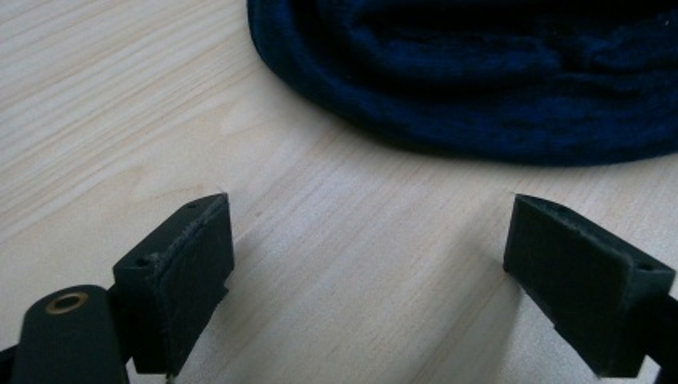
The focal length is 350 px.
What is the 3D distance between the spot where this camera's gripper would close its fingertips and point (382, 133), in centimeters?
3.2

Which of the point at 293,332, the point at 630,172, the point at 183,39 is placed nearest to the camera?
the point at 293,332

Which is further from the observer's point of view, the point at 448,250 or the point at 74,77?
the point at 74,77

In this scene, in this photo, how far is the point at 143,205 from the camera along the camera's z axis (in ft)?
0.38

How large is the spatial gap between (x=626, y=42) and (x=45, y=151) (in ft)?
0.75

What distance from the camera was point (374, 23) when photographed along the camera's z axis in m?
0.13

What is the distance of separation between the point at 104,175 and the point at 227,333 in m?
0.07

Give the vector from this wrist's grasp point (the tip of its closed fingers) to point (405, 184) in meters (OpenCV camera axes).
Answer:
(0.013, -0.010, 0.006)

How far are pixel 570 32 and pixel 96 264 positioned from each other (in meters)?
0.19

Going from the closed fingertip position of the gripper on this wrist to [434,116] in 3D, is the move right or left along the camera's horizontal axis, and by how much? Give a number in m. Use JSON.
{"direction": "right", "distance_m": 0.025}

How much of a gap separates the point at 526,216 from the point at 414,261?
0.118 ft

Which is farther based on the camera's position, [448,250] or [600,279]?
[448,250]

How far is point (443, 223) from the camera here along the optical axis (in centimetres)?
11.3

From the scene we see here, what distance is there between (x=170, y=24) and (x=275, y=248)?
11.7 cm

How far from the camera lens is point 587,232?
69 mm

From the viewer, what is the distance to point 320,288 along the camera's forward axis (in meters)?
0.10

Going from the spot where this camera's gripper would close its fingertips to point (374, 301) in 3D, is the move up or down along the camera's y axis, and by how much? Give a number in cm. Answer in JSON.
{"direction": "down", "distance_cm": 2.5}

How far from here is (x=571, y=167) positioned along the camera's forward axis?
0.403ft

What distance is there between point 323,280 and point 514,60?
10.6 centimetres

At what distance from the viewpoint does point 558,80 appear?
13.1 cm

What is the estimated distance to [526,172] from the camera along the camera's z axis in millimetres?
122

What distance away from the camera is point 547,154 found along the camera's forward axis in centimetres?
12.1

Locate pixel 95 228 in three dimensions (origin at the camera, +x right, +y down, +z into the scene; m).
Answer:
(-0.080, 0.012, 0.112)

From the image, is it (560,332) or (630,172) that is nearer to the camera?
(560,332)

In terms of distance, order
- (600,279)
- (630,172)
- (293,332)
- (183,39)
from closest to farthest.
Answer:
(600,279), (293,332), (630,172), (183,39)

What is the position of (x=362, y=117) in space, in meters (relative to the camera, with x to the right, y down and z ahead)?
(0.008, -0.027, 0.126)

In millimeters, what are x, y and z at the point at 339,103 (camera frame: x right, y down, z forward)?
(0, -33, 128)
